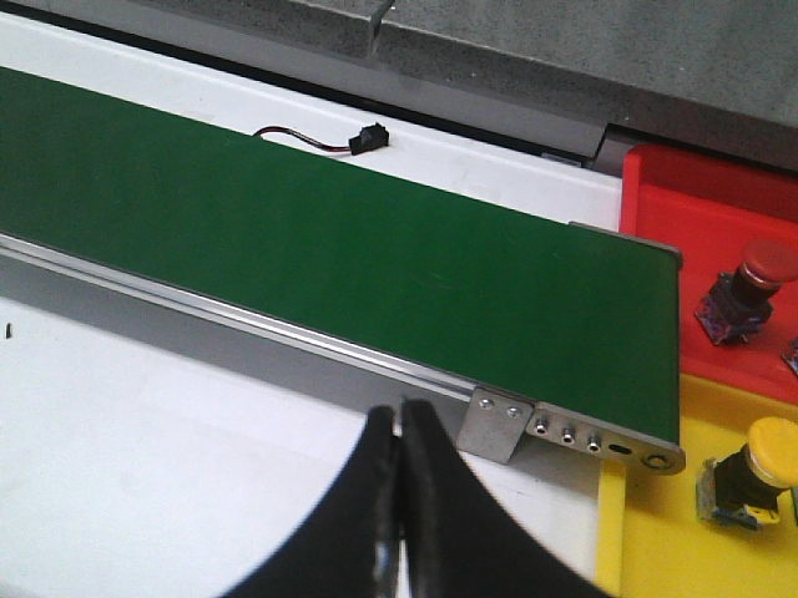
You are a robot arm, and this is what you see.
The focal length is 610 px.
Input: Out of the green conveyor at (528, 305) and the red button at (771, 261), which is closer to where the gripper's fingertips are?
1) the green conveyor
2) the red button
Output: 1
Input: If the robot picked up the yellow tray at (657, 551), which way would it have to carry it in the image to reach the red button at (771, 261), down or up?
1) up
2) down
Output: 1
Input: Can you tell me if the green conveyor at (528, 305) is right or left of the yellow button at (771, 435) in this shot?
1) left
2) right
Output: 1
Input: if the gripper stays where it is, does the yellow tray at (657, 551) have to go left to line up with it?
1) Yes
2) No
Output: 1
